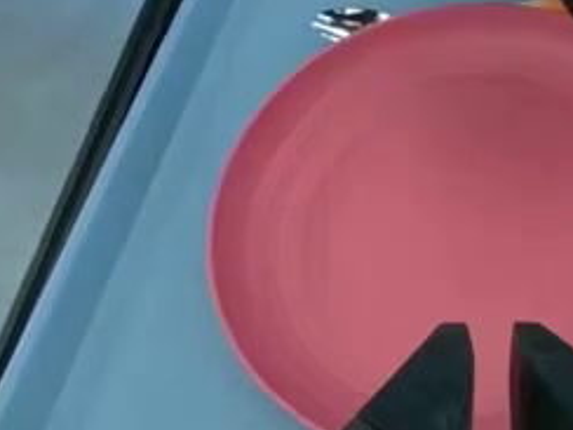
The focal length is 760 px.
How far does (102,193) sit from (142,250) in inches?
1.49

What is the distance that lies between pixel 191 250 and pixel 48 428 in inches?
4.44

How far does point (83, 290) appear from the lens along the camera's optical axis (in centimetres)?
42.3

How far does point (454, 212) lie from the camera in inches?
14.73

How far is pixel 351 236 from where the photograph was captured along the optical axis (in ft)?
1.264

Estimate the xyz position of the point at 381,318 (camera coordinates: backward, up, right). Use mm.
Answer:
(-356, -49, 46)

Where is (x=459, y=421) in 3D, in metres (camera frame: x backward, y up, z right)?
(-0.073, -0.020, 0.017)

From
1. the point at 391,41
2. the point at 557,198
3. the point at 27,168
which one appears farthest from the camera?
the point at 27,168

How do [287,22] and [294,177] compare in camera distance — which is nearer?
[294,177]

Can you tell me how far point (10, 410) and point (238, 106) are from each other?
8.37 inches

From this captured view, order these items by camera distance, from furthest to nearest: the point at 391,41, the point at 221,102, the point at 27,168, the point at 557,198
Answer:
the point at 27,168 → the point at 221,102 → the point at 391,41 → the point at 557,198

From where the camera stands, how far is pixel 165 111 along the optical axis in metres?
0.478

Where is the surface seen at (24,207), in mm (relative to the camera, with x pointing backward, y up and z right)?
(-1580, 13, -498)

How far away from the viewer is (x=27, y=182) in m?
1.613

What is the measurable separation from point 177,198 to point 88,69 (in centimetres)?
136.8

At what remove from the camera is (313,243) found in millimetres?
389

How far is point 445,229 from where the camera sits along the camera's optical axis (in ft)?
1.219

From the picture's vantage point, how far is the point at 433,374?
0.083m

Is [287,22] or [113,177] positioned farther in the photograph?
[287,22]

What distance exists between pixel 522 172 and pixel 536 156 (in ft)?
0.039

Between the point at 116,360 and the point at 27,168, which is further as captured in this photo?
the point at 27,168

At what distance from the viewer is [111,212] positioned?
44.3 centimetres

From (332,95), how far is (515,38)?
105 millimetres
